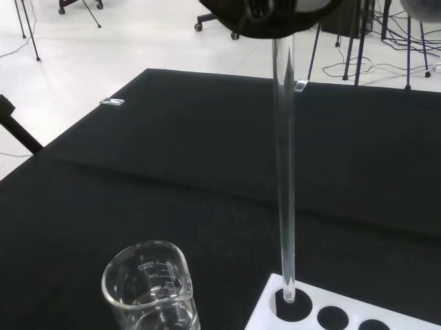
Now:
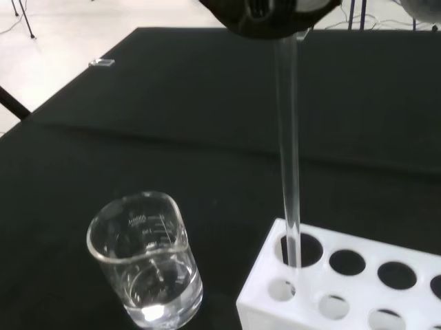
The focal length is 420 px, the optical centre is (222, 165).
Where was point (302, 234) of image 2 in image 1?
[296, 289]
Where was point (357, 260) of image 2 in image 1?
[342, 316]
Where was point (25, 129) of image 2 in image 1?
[35, 164]
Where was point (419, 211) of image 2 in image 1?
[402, 267]
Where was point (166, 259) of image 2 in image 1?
[170, 305]
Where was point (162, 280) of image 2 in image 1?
[163, 320]
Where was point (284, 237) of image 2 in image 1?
[279, 291]
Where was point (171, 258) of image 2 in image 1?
[175, 304]
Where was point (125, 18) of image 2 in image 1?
[130, 47]
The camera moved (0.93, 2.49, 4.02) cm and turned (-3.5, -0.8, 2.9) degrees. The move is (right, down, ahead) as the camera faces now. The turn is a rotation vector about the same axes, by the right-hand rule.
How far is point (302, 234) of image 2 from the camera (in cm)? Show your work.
Same point in image 1: (296, 289)
Lens distortion: small
Corrected for the turn = (296, 289) rotated by (3.5, 0.8, -2.9) degrees = (306, 258)
Disparity in y = 258 - 234 = 24 px
Pixels from centre = 258 - 165 = 93 px
Depth = (focal length · move down - pixels from centre · move ahead) / disparity = (420 · 2.49 - 93 · 4.02) / 24 = (1045.8 - 373.86) / 24 = 671.94 / 24 = 28.0 cm
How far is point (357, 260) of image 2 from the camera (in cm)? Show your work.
Same point in image 1: (342, 316)
Lens distortion: small
Corrected for the turn = (342, 316) rotated by (3.5, 0.8, -2.9) degrees = (353, 282)
Disparity in y = 282 - 260 = 22 px
Pixels from centre = 282 - 165 = 117 px
Depth = (focal length · move down - pixels from centre · move ahead) / disparity = (420 · 2.49 - 117 · 4.02) / 22 = (1045.8 - 470.34) / 22 = 575.46 / 22 = 26.2 cm
